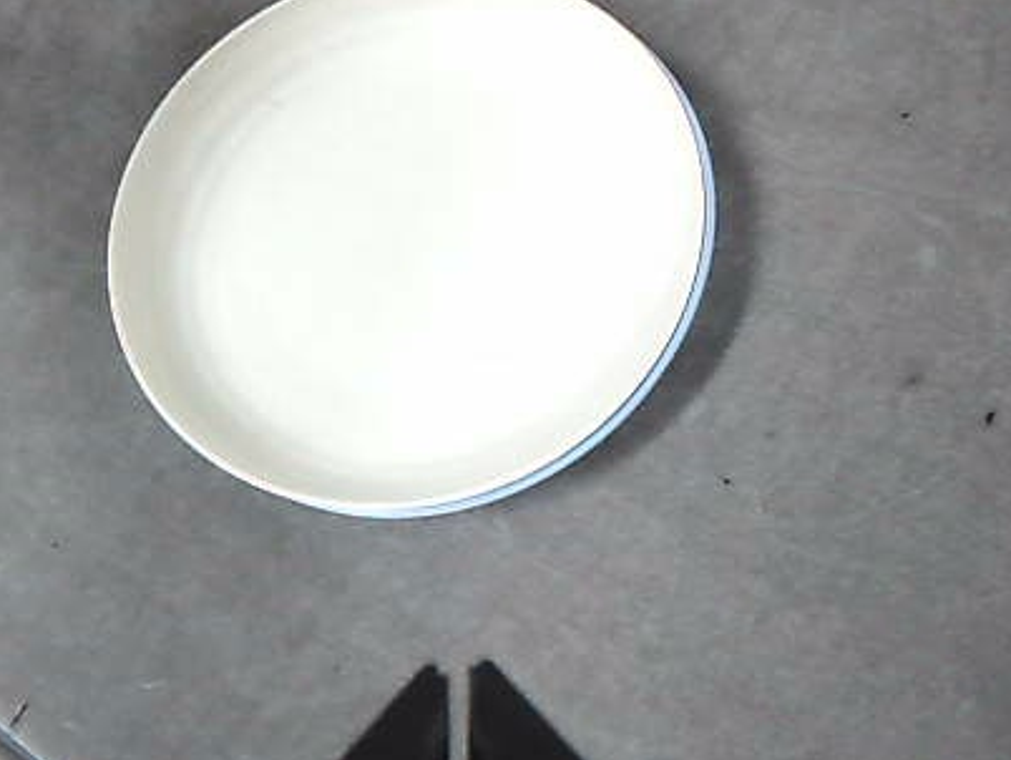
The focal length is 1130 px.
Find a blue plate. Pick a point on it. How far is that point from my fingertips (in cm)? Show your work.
Where the fingertips would meet: pixel (461, 701), depth ≈ 12.3 cm
Blue plate: pixel (695, 210), depth ≈ 36.5 cm
Forward = object depth − fingertip depth = 36.5 − 12.3 = 24.2 cm
Right of the fingertips ≈ 7.7 cm
Down from the fingertips ≈ -10.0 cm
Straight-line distance = √(forward² + right² + down²) = √(24.2² + 7.7² + (-10.0)²) = 27.3 cm
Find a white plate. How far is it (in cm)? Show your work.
Pixel: (406, 230)
Edge pixels: (109, 240), (712, 240)
Apparent span = 712 − 109 = 603 px
Actual span ≈ 21.2 cm
Depth = focal length × actual span ÷ apparent span = 1130 × 21.2 ÷ 603 = 39.7 cm
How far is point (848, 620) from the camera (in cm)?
33.3
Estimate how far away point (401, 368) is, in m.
0.390
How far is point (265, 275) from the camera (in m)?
0.415
